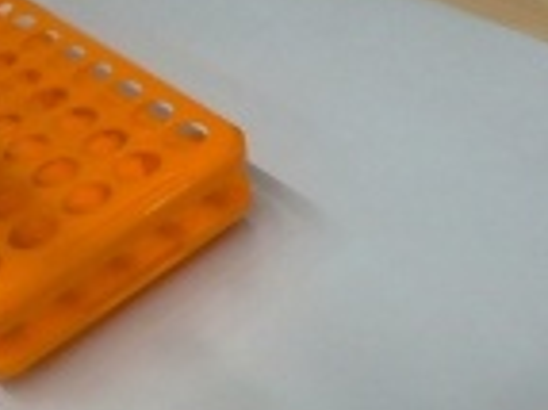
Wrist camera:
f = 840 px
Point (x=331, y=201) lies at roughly three hundred fifty millimetres from the camera.
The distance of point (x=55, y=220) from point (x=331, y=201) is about one hundred fifteen millimetres.
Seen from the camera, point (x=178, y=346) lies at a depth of three hundred six millimetres.
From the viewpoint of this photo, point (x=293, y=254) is three hundred thirty-one millimetres away.
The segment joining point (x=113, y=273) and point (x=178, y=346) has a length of thirty-six millimetres.
